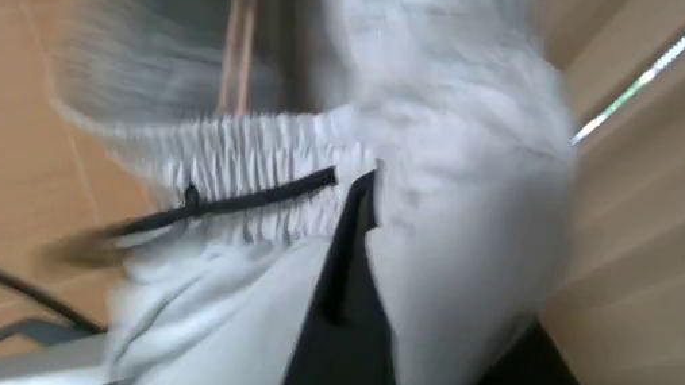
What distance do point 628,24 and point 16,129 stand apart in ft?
4.277

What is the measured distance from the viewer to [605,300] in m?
0.762

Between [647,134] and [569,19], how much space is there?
0.199 metres

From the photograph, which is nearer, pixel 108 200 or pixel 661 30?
pixel 661 30

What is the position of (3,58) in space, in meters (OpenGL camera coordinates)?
(-0.879, 0.347, -1.200)

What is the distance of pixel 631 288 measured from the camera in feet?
2.320

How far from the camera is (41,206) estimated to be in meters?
1.047

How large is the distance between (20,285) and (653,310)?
1223 millimetres

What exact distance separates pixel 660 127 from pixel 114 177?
1.124 metres

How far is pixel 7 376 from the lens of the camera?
0.646 meters

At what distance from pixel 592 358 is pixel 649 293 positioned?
228mm

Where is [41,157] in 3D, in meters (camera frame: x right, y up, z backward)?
(-0.723, 0.083, -1.098)

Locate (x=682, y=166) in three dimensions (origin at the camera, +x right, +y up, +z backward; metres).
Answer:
(0.468, 0.036, -0.570)

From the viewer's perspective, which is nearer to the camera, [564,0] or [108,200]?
[564,0]

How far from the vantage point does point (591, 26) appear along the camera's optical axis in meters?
0.603

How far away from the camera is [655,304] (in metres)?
0.681

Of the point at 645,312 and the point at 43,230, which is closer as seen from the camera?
the point at 645,312

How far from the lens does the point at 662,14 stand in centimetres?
52.5

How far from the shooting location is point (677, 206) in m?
0.595

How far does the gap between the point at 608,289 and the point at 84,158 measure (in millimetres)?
1192

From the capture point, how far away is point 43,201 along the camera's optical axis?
3.454 ft
